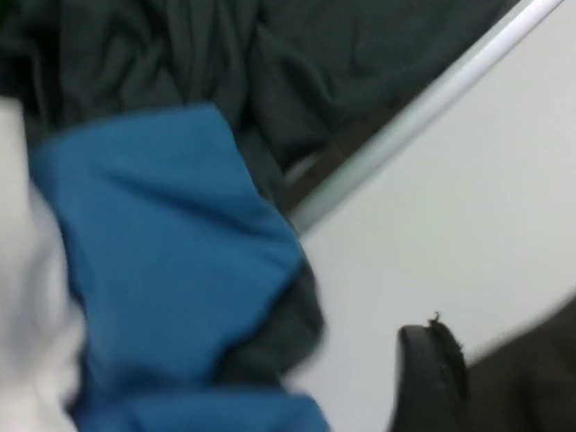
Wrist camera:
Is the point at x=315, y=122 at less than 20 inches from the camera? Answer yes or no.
Yes.
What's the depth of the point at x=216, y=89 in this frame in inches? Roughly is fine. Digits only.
9
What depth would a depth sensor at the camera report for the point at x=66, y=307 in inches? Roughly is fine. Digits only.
9
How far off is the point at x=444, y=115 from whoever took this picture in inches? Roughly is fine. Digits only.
9
